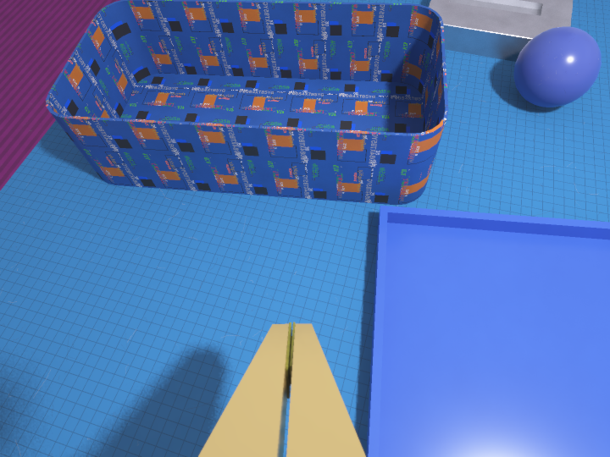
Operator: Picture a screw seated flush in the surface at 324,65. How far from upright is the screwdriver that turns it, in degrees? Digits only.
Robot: 90
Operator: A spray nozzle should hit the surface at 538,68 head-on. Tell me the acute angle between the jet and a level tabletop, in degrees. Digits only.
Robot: 26
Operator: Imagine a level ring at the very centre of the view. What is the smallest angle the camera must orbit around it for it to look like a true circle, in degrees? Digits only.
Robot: 31
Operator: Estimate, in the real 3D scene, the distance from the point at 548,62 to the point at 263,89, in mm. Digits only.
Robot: 255
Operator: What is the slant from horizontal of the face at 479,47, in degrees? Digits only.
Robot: 90
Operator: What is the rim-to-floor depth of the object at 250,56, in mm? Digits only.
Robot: 80
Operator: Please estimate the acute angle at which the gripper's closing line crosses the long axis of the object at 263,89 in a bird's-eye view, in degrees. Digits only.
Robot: 7
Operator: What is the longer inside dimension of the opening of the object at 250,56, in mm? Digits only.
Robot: 294
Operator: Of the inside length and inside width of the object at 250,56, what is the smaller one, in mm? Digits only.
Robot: 144
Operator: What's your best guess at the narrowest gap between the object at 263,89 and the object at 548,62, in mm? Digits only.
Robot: 75
